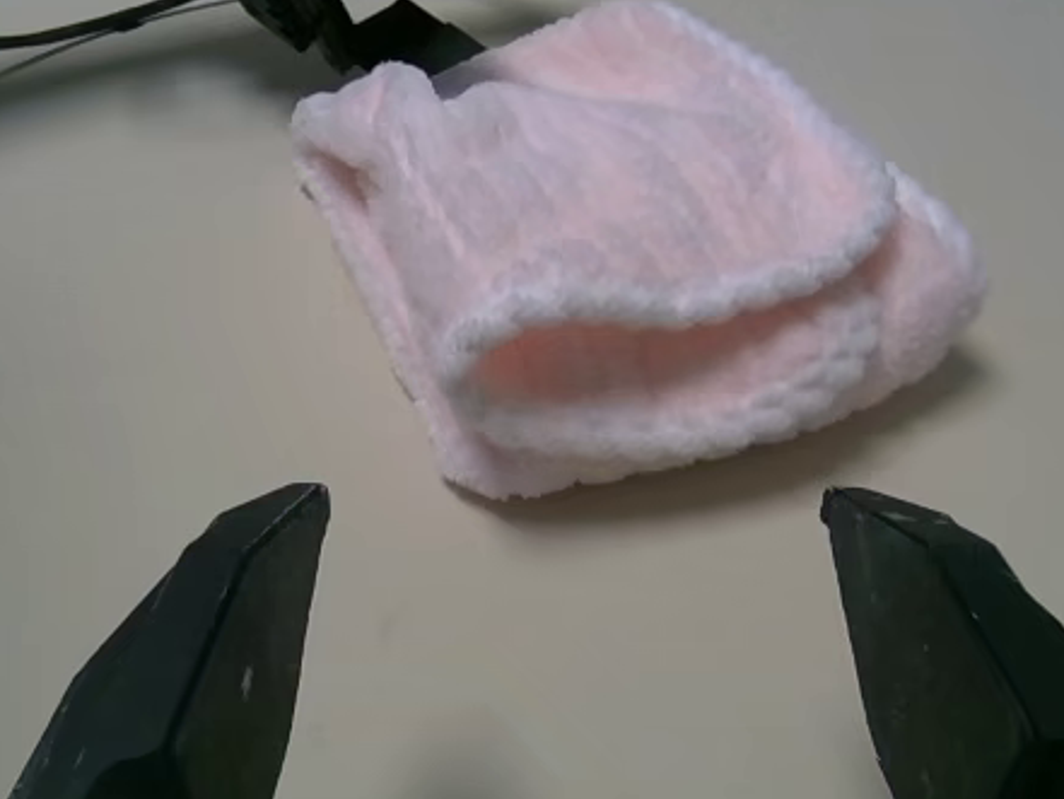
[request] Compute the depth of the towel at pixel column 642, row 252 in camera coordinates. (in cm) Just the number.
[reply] 19.7
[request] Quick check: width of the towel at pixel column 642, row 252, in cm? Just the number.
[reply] 13.0
